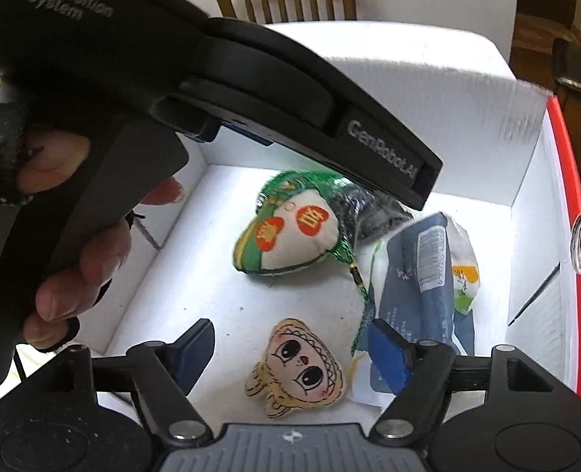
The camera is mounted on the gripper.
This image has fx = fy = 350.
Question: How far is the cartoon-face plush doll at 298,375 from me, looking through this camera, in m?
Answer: 0.175

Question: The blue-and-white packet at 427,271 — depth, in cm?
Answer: 16.6

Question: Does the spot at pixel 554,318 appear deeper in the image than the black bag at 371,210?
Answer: No.

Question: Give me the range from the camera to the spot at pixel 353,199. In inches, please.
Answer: 9.5

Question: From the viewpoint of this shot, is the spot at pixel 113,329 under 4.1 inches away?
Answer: No.

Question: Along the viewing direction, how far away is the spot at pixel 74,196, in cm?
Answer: 8.2

